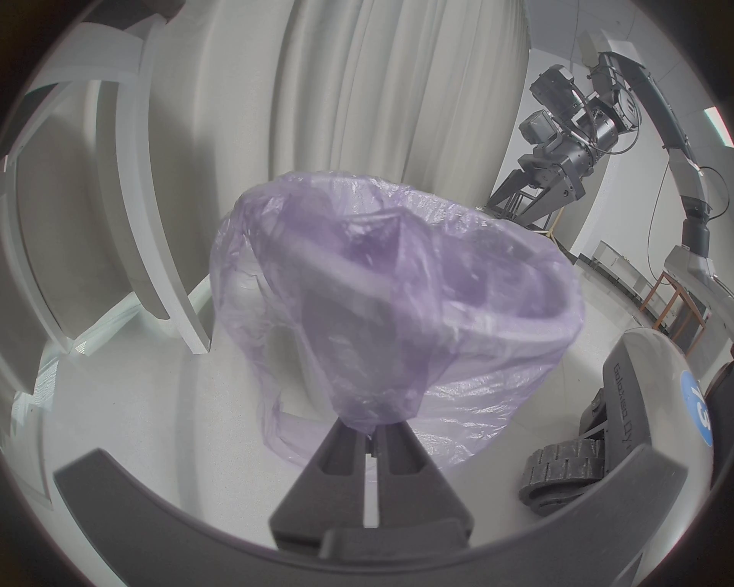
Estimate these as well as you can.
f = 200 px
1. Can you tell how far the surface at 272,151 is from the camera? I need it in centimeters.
29.5 cm
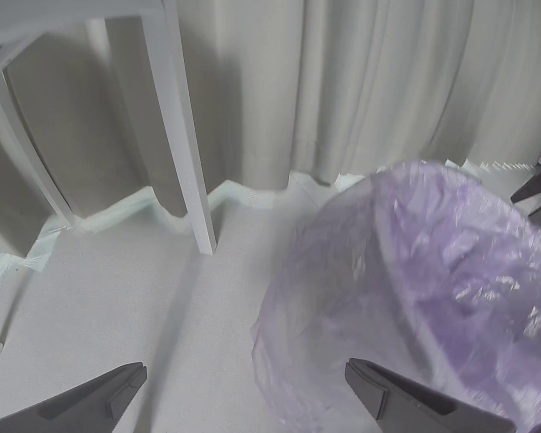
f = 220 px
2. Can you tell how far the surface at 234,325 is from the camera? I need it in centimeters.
28.3 cm
